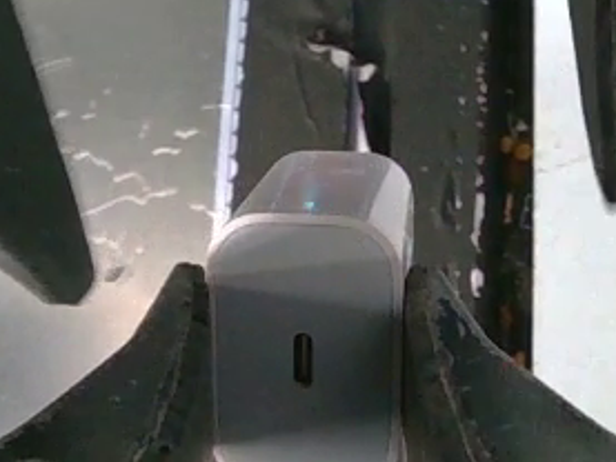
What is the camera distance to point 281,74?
42.1 centimetres

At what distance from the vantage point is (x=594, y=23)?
4.45 inches

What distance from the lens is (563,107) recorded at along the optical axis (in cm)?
34.8

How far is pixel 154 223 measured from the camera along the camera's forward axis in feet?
1.476

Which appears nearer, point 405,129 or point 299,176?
point 299,176

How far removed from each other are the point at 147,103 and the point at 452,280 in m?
0.188

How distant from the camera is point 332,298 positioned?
0.131 meters

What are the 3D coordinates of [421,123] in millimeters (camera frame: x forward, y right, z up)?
(380, 45, 43)

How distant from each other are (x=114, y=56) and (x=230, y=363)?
38.0 centimetres

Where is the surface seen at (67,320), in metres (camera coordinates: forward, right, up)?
(0.475, -0.118, -0.043)

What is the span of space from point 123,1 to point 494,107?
0.223m

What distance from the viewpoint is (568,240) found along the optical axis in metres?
0.340

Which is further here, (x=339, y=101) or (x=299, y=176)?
(x=339, y=101)

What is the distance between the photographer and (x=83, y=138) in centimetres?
48.9

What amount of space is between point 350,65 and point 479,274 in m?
0.106

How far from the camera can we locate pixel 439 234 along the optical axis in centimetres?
36.8

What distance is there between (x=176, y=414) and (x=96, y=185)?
1.306 ft

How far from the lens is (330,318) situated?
0.431 feet

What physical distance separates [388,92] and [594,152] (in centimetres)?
25.7

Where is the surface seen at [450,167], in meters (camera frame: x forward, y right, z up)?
(0.369, 0.055, 0.025)
